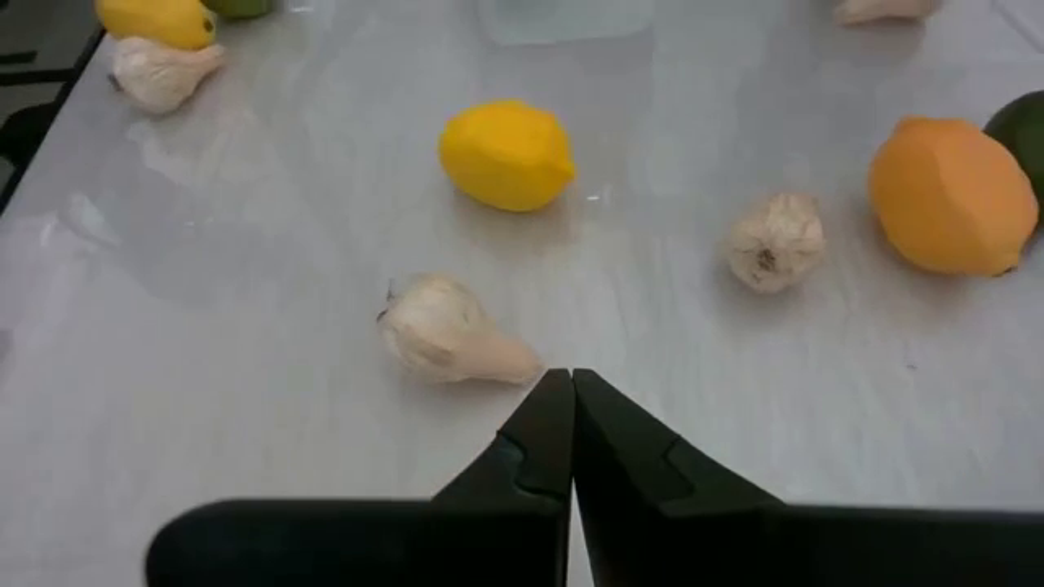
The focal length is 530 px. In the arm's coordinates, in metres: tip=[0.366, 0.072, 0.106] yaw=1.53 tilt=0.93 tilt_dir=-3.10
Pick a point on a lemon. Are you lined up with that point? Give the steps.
Lemon: pixel (506, 160)
Going straight down, the gripper lands at: (587, 499)
Offset right in the picture ≈ -0.027 m
Offset up in the picture ≈ 0.137 m
Picture right, in the arm's axes = (cos(yaw), sin(yaw)) = (cos(1.53), sin(1.53)) = (0.041, 0.999)
Picture up, in the arm's axes = (-sin(yaw), cos(yaw)) = (-0.999, 0.041)
Move = offset right · picture right + offset up · picture up = -0.027 · (0.041, 0.999) + 0.137 · (-0.999, 0.041) = (-0.138, -0.021) m
Goal = tip + move = (0.366, 0.072) + (-0.138, -0.021) = (0.228, 0.051) m
Length of the move = √((-0.138)² + (-0.021)²) = 0.140 m
Lined up (within 0.02 m)? 0.140 ≥ 0.02, so no
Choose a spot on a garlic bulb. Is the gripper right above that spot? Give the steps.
Garlic bulb: pixel (160, 72)
Going straight down, the gripper lands at: (587, 499)
Offset right in the picture ≈ -0.229 m
Offset up in the picture ≈ 0.229 m
Picture right, in the arm's axes = (cos(yaw), sin(yaw)) = (cos(1.53), sin(1.53)) = (0.041, 0.999)
Picture up, in the arm's axes = (-sin(yaw), cos(yaw)) = (-0.999, 0.041)
Move = offset right · picture right + offset up · picture up = -0.229 · (0.041, 0.999) + 0.229 · (-0.999, 0.041) = (-0.238, -0.219) m
Goal = tip + move = (0.366, 0.072) + (-0.238, -0.219) = (0.128, -0.147) m
Length of the move = √((-0.238)² + (-0.219)²) = 0.323 m
Lined up (within 0.02 m)? 0.323 ≥ 0.02, so no
